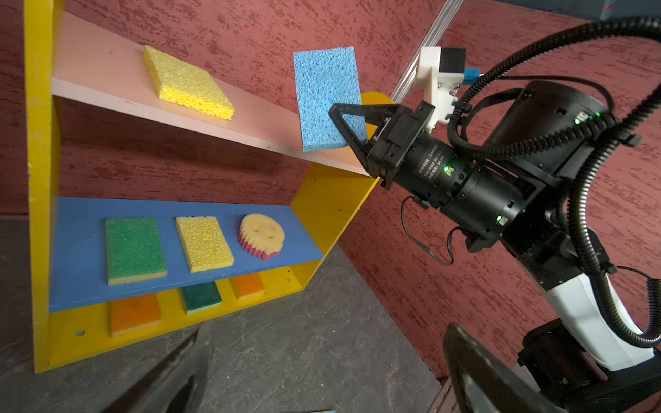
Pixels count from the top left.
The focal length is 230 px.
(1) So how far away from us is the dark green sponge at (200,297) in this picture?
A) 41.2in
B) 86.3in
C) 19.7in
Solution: C
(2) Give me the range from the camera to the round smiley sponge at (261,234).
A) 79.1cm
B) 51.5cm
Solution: B
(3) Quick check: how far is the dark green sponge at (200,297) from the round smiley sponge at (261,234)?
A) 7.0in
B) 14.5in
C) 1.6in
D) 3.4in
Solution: A
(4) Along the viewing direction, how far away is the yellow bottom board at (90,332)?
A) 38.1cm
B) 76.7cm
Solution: A
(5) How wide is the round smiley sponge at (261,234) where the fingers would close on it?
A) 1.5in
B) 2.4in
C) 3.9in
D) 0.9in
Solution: C
